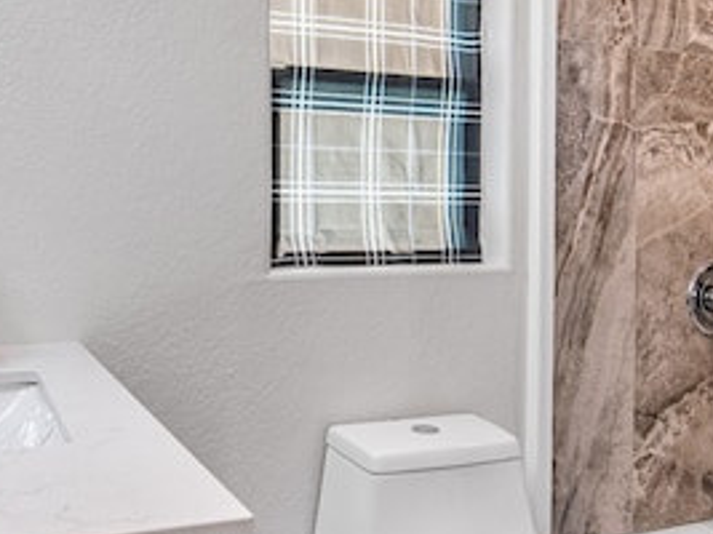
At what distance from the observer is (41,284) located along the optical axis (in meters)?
1.55

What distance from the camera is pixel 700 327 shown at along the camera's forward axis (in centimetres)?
234

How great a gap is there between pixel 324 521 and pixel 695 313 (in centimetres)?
121

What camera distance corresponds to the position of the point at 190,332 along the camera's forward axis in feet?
5.57

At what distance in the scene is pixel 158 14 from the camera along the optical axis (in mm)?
1627

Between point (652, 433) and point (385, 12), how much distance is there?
1.32 m

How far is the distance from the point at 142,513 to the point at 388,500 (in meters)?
1.03

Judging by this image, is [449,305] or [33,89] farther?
[449,305]

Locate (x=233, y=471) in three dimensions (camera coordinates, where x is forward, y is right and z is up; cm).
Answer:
(176, -27, -44)

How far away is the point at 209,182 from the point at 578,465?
1.20 meters

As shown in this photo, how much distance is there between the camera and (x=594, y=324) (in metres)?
2.17

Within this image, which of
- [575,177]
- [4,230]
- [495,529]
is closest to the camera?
[4,230]

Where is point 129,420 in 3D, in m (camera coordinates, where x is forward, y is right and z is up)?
(1.01, -0.29, -0.19)

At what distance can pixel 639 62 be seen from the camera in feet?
7.21

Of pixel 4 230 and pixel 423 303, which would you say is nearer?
pixel 4 230

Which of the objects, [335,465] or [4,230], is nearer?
[4,230]

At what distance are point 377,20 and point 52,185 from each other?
90 cm

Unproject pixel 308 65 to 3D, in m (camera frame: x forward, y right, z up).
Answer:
(1.89, -0.12, 0.48)

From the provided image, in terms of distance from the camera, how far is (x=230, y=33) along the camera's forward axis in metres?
1.71

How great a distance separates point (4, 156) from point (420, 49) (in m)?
1.05

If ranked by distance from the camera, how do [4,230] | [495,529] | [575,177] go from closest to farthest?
[4,230], [495,529], [575,177]

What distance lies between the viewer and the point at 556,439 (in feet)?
6.98

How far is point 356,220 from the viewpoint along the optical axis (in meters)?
1.97
